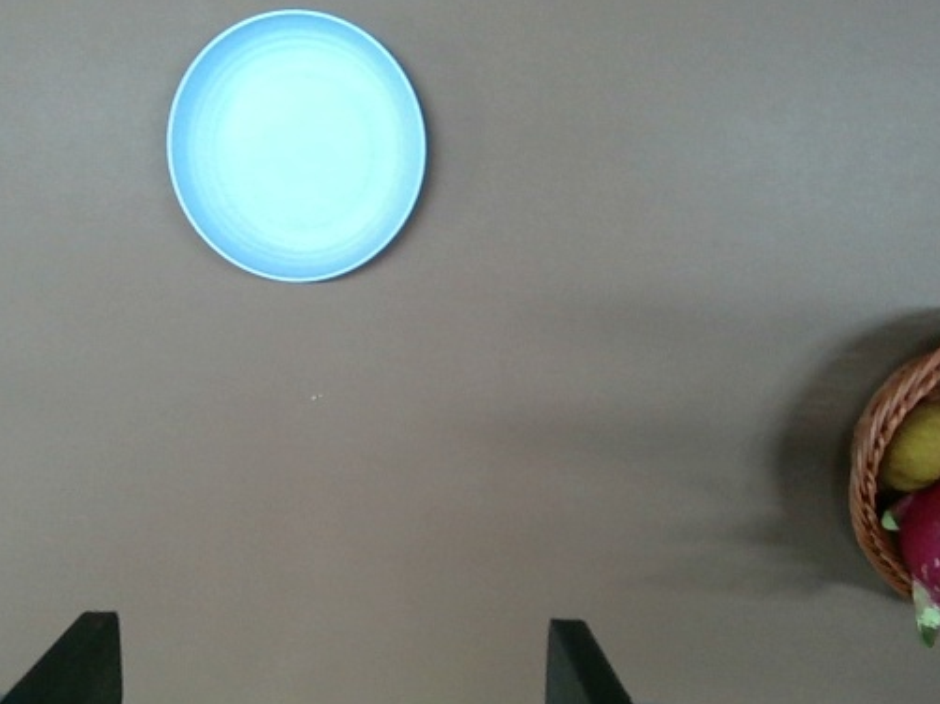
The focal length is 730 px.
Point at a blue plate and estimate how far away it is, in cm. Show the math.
Pixel: (296, 124)
Edges: (202, 51), (390, 239)
Apparent span = √((390 − 202)² + (239 − 51)²) = 266 px
True span ≈ 20.0 cm
Distance from the camera = focal length × true span / apparent span = 730 × 20.0 / 266 = 54.9 cm
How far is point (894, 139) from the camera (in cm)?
54.5
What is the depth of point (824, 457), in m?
0.61
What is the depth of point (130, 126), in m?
0.58
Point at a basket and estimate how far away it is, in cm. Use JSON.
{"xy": [925, 379], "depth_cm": 52.0}
